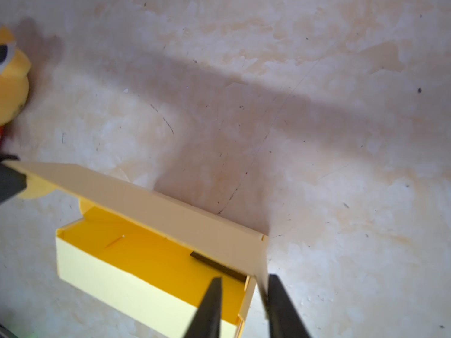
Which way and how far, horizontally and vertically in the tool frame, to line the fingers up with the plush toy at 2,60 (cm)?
27.9 cm left and 9.2 cm up

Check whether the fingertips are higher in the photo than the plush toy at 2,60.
no

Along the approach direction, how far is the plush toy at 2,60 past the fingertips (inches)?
around 8.3 in

